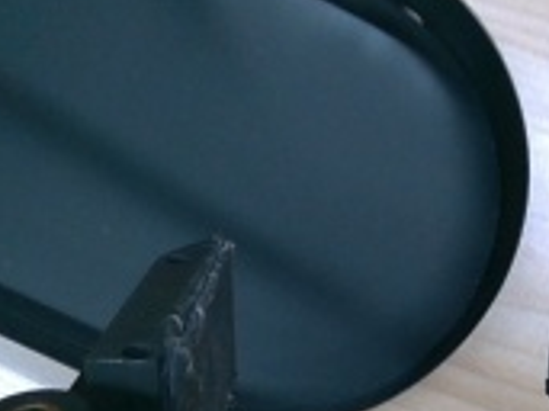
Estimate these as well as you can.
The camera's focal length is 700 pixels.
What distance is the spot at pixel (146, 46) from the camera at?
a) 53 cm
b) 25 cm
b
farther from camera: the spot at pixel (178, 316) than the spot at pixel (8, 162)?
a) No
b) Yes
a
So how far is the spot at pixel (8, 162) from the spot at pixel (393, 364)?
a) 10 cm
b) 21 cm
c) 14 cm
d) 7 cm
c
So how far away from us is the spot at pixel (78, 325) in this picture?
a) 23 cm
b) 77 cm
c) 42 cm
a
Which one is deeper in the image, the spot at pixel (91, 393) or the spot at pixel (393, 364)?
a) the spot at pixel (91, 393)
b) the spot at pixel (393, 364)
b
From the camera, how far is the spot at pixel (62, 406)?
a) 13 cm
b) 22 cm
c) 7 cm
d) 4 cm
c
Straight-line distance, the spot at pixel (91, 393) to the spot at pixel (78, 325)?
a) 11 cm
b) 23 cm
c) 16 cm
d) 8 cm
c
